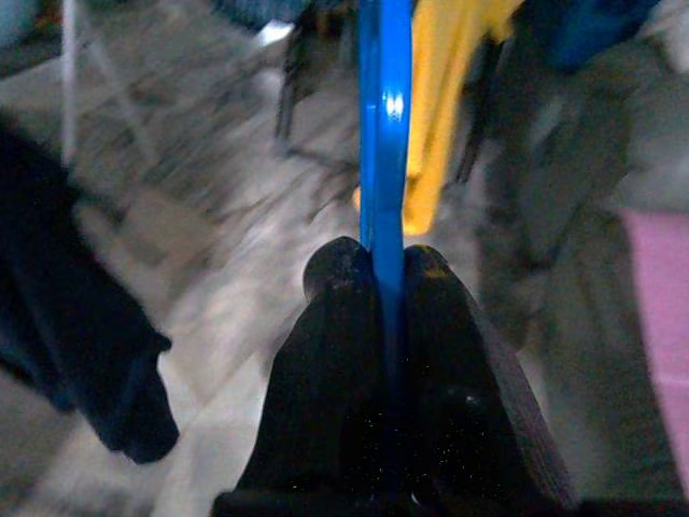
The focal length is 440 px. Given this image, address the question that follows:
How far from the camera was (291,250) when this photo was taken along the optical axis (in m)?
1.095

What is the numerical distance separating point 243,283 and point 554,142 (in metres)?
0.759

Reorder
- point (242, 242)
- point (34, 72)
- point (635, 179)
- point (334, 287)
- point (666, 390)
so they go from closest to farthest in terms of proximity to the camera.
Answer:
1. point (334, 287)
2. point (666, 390)
3. point (635, 179)
4. point (34, 72)
5. point (242, 242)

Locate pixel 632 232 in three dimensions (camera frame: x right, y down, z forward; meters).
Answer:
(0.378, -0.028, 0.570)

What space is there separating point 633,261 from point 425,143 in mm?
378

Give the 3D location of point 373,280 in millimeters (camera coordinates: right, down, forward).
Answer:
(5, 5, 78)

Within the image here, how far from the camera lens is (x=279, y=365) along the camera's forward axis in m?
0.066

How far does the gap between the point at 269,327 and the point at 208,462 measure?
280 mm

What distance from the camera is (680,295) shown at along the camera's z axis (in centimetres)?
50.3

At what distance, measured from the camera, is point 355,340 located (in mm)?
63

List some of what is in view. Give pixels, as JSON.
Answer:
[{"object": "blue hanger", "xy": [384, 120]}]

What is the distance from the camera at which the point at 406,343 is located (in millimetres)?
73

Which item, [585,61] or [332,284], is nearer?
[332,284]

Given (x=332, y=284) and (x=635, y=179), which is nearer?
(x=332, y=284)

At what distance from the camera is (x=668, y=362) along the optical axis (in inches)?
17.89

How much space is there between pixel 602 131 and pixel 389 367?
91.0cm

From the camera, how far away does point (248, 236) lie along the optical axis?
44.01 inches

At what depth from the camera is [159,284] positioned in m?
0.986
